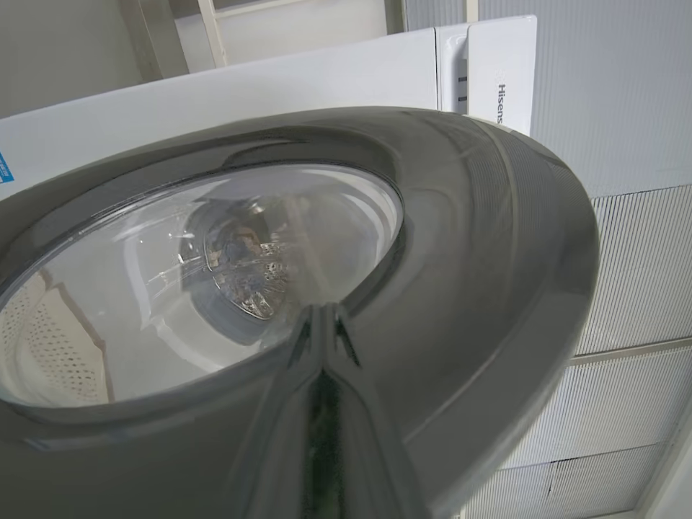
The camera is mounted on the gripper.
Seen from the camera, pixel (690, 226) lies at a depth of 1311 mm.
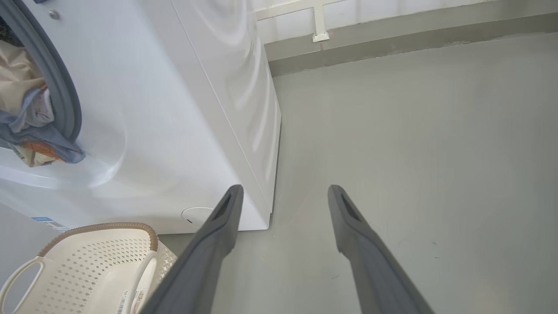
Seen from the camera, pixel (377, 73) lies at a depth of 778 mm.
